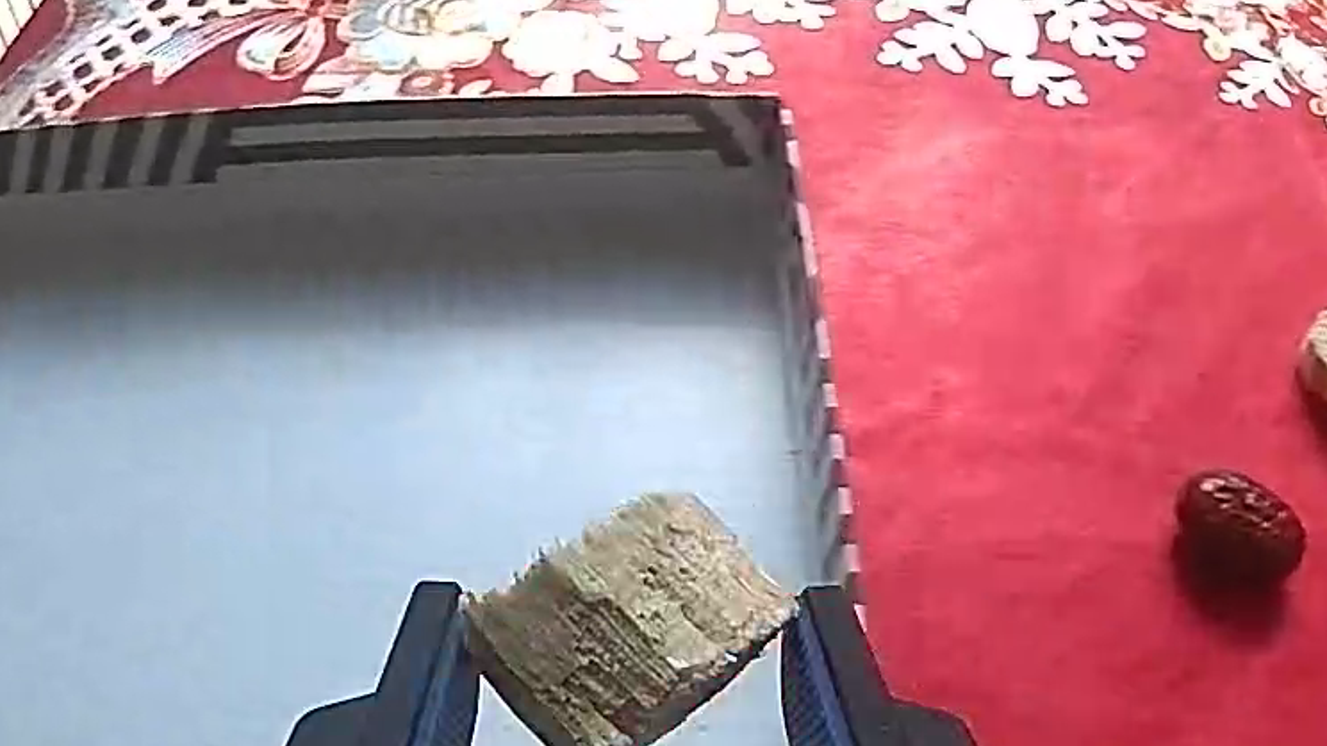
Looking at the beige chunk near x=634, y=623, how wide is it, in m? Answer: 0.028 metres
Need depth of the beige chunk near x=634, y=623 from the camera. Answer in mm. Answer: 104 millimetres
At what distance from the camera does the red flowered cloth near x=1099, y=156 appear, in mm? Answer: 270 millimetres
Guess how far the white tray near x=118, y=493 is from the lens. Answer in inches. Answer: 8.2 inches
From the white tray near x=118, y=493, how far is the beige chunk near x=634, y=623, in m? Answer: 0.149 metres
